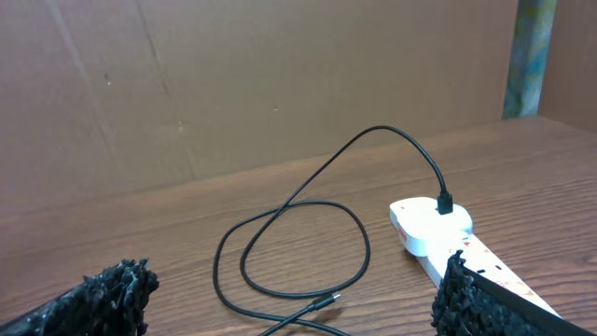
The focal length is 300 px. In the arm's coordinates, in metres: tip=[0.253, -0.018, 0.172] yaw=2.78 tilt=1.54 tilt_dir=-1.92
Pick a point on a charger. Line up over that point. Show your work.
Charger: at (420, 222)
Going straight down, the gripper lands: below the image
Offset right in the image ≈ 0.106 m
Offset up in the image ≈ 0.187 m
Image right, in the arm's axes = (cos(yaw), sin(yaw)) = (cos(2.78), sin(2.78)) = (-0.935, 0.354)
Image up, in the arm's axes = (-sin(yaw), cos(yaw)) = (-0.354, -0.935)
Move = offset right · image right + offset up · image up = 0.106 · (-0.935, 0.354) + 0.187 · (-0.354, -0.935) = (-0.165, -0.137) m
Target = tip + move = (0.253, -0.018) + (-0.165, -0.137) = (0.088, -0.155) m
Length of the move = √((-0.165)² + (-0.137)²) = 0.214 m
Lined up to begin with (within 0.02 m)? 0.214 ≥ 0.02, so no
